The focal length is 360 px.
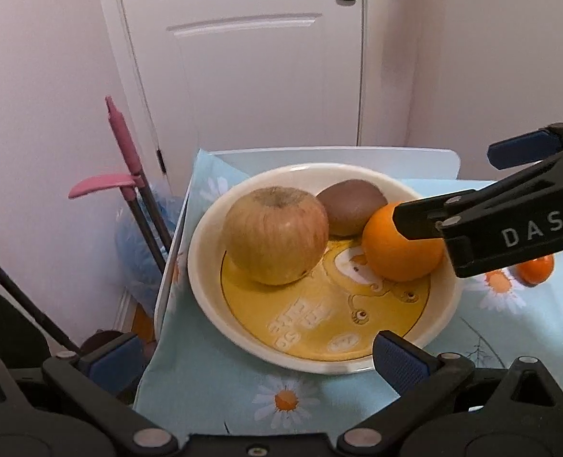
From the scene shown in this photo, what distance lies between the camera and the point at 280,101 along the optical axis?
120.8 centimetres

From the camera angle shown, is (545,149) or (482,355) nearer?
(545,149)

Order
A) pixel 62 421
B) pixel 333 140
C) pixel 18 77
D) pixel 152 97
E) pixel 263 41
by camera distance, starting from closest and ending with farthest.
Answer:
pixel 62 421 → pixel 18 77 → pixel 263 41 → pixel 152 97 → pixel 333 140

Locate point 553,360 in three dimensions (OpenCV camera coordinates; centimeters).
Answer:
(21.7, 9.7, 20.6)

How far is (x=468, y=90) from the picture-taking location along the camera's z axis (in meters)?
0.778

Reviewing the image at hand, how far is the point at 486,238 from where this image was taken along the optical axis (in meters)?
0.107

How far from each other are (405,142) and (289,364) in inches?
51.17

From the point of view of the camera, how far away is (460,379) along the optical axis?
7.8cm

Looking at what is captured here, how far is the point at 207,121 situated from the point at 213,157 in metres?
0.998

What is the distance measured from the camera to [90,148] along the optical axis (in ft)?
3.036

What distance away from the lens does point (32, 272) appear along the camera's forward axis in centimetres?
64.7

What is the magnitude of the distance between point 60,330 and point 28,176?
0.418 m

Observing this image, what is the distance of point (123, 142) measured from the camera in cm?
42.9

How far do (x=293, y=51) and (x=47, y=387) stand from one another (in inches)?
46.89

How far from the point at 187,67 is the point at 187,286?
1.079 m

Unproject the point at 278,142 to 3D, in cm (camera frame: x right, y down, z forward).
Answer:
(-1.0, -32.5, 132.5)

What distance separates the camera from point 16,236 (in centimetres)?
59.6

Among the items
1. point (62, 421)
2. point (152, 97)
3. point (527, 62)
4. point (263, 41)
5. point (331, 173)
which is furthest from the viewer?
point (152, 97)

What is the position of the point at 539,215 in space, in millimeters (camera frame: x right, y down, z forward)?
(80, -6, 89)

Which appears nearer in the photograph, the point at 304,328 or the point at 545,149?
the point at 545,149

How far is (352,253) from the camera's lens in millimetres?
288

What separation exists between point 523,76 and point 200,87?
0.996 meters
